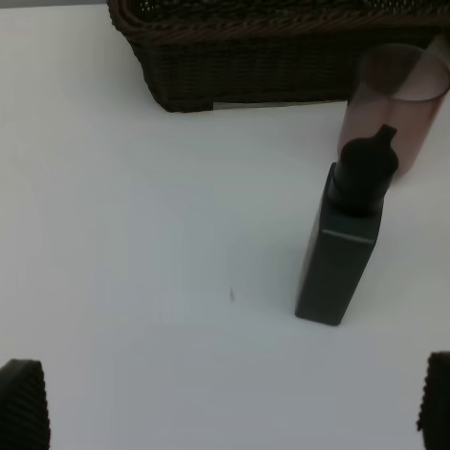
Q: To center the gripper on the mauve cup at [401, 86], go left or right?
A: My answer: right.
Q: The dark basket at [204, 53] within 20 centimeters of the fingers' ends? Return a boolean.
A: false
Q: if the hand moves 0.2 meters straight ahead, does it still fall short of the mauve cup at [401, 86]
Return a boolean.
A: true
